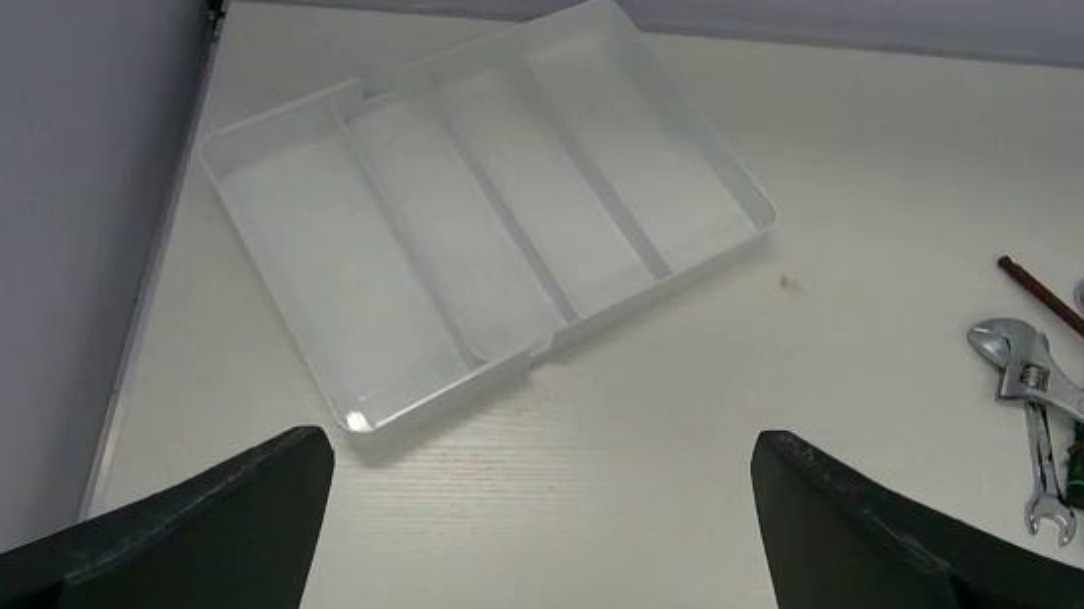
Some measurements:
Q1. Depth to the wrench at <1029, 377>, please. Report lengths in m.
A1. 0.586m from the camera.

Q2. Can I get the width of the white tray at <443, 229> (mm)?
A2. Looks like 367mm.

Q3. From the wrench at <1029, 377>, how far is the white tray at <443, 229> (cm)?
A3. Approximately 46.2cm.

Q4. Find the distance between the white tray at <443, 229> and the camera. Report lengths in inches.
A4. 23.5in, roughly.

